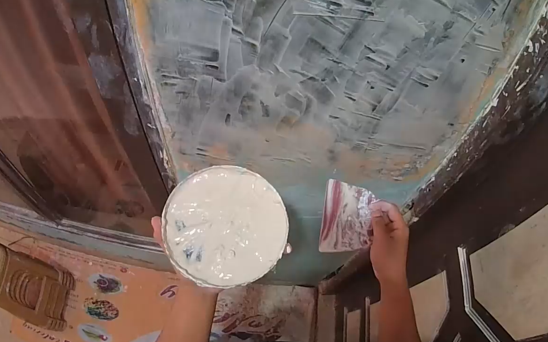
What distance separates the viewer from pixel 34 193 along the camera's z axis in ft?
2.829

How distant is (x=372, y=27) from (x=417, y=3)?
0.071m

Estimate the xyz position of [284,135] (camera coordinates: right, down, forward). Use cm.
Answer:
(1.8, -6.3, 51.2)

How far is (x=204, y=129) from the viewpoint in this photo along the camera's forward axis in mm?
513

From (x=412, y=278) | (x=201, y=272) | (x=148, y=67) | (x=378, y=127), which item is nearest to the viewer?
(x=201, y=272)

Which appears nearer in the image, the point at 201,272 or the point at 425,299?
the point at 201,272

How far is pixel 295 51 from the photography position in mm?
369

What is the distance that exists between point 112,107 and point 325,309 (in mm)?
1349

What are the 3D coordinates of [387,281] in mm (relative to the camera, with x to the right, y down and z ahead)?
(186, 178, 420)

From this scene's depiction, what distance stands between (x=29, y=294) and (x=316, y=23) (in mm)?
1543

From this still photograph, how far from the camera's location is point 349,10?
31.0 centimetres

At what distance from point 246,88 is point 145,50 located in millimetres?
167

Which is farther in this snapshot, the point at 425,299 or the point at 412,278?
the point at 412,278

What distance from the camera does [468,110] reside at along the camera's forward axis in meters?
0.418

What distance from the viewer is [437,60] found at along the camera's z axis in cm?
35.1

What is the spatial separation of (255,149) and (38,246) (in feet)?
5.738

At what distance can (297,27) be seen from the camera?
34.0cm

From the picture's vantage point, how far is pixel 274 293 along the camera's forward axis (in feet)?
4.865

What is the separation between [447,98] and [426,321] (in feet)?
1.830

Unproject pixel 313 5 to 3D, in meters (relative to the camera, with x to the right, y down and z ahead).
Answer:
(0.050, -0.201, 0.309)

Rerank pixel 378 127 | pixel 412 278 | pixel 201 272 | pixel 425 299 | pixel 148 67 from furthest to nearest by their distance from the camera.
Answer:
pixel 412 278 > pixel 425 299 > pixel 378 127 > pixel 148 67 > pixel 201 272

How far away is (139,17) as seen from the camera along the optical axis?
32.4 centimetres

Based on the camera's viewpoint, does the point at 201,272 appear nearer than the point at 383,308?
Yes
